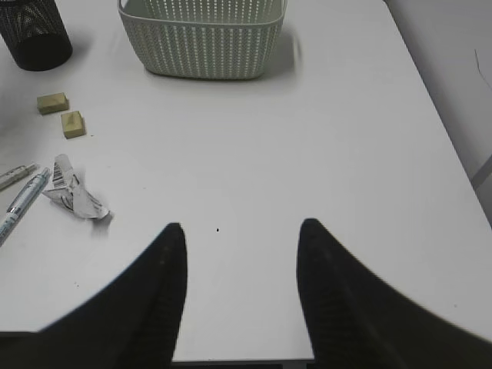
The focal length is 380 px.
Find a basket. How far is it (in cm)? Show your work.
Position in the image: (192, 38)
Edges: (130, 39), (276, 39)
Span in pixels = 276 - 130 = 146 px
True span ≈ 18.1 cm
Depth = focal length · true span / span in pixels = 380 · 18.1 / 146 = 47.1 cm
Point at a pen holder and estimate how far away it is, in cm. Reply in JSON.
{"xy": [33, 32], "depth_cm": 47.7}
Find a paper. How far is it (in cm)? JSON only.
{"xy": [69, 192], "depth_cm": 39.3}
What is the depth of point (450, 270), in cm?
35.3
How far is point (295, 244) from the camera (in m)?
0.365
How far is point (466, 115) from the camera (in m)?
0.472
